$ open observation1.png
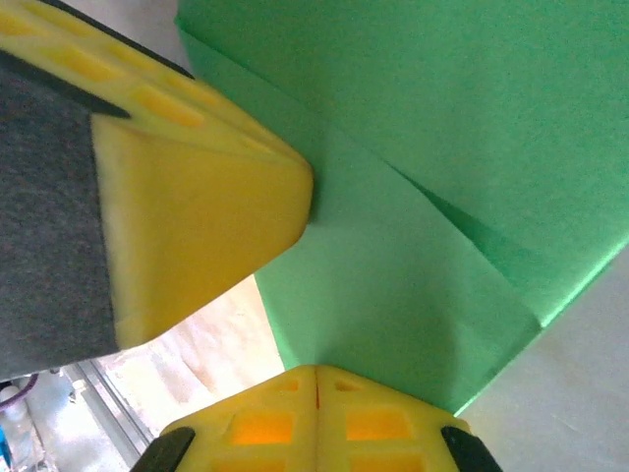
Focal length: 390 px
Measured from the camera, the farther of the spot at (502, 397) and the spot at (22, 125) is the spot at (502, 397).
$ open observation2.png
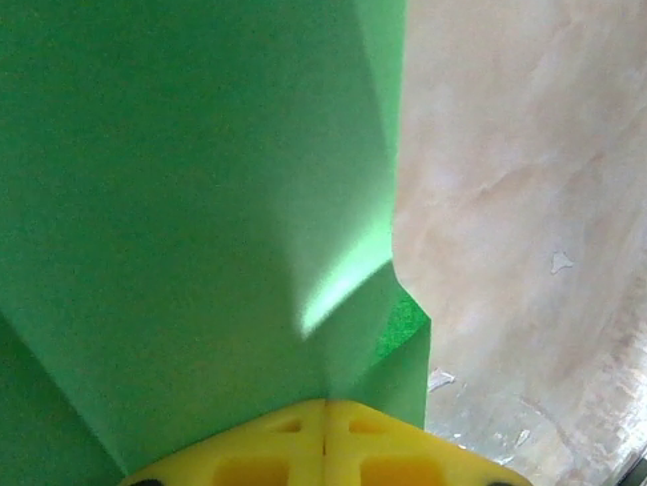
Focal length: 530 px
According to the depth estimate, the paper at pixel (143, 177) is 0.054 metres from the camera.
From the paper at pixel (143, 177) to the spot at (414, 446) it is 0.051 metres.
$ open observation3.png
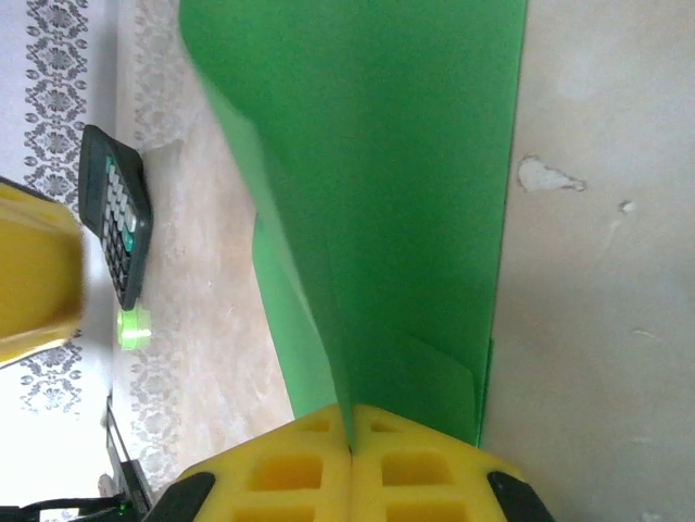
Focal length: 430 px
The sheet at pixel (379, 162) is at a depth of 0.100 metres.
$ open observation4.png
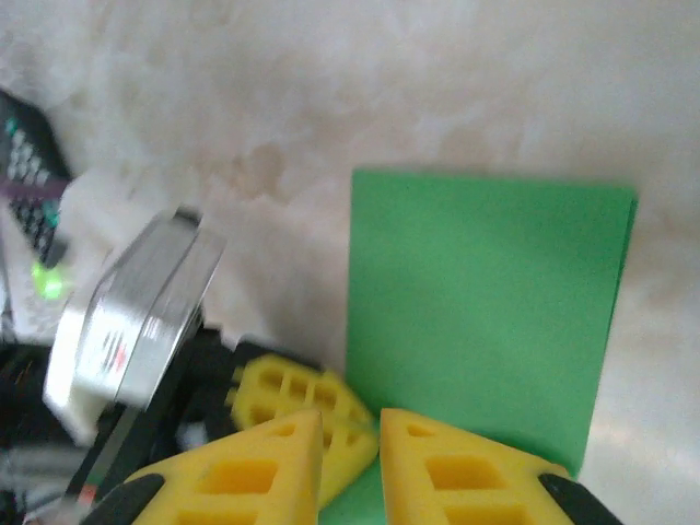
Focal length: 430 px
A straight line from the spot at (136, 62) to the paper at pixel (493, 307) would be 0.264 metres long.
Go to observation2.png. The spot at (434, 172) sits 0.091 metres from the camera.
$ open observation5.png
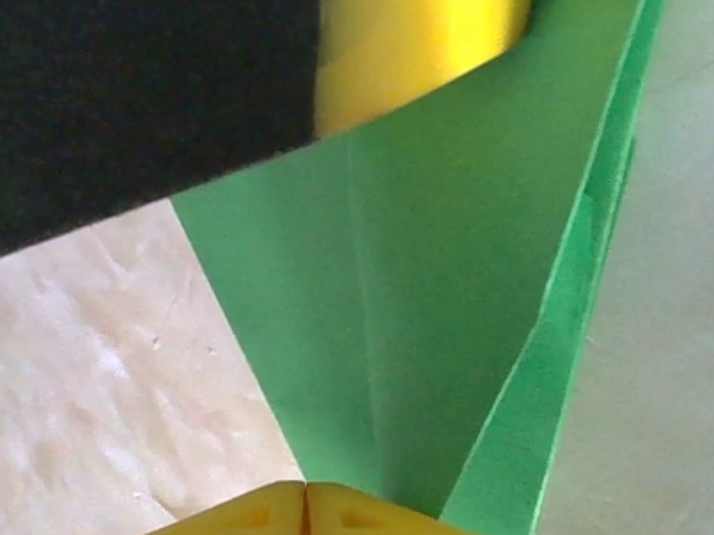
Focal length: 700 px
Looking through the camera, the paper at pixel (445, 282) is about 0.097 metres away.
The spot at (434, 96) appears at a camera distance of 0.092 metres.
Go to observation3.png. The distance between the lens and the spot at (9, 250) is 0.066 metres.
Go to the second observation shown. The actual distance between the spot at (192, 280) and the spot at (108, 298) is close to 0.010 metres.
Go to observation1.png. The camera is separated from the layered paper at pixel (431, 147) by 0.059 metres.
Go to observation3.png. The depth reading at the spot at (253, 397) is 0.169 metres.
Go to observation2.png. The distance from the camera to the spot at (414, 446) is 0.074 metres.
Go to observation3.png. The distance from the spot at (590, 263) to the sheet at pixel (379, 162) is 0.052 metres.
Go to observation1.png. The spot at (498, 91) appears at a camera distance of 0.051 metres.
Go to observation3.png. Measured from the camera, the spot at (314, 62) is 0.117 metres away.
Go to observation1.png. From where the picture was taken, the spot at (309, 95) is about 0.071 metres away.
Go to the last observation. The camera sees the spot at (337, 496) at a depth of 0.084 metres.
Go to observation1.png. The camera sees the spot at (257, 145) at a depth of 0.065 metres.
